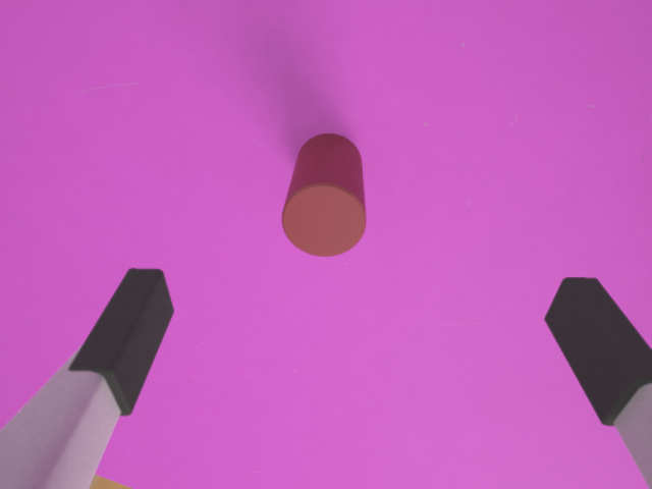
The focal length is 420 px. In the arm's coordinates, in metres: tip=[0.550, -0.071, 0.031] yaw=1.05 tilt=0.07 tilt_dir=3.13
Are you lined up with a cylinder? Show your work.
Cylinder: at (326, 197)
Going straight down, the gripper lands at: (357, 215)
Offset right in the picture ≈ -0.012 m
Offset up in the picture ≈ 0.007 m
Picture right, in the arm's axes = (cos(yaw), sin(yaw)) = (cos(1.05), sin(1.05)) = (0.498, 0.867)
Picture up, in the arm's axes = (-sin(yaw), cos(yaw)) = (-0.867, 0.498)
Move = offset right × picture right + offset up × picture up = -0.012 × (0.498, 0.867) + 0.007 × (-0.867, 0.498) = (-0.012, -0.007) m
Target = tip + move = (0.550, -0.071) + (-0.012, -0.007) = (0.538, -0.078) m
Distance to move = √((-0.012)² + (-0.007)²) = 0.014 m
Lined up (within 0.02 m)? 0.014 < 0.02, so yes
